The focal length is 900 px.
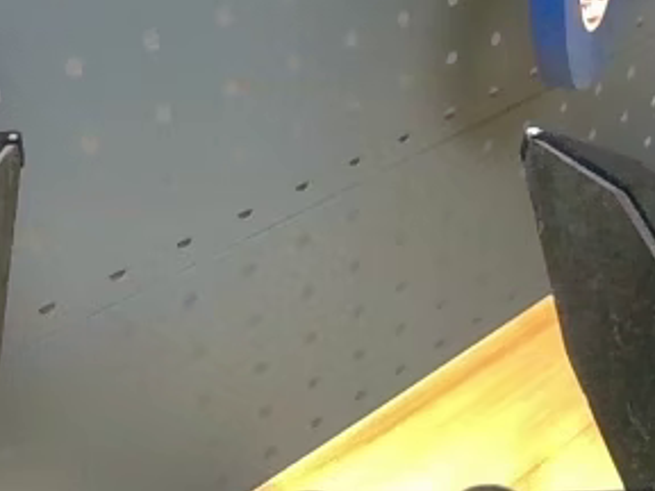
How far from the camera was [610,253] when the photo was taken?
10.7cm

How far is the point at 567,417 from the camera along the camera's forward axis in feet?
1.321

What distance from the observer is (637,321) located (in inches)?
4.00

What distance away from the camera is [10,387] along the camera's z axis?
259mm

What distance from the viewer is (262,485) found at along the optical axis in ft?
1.194
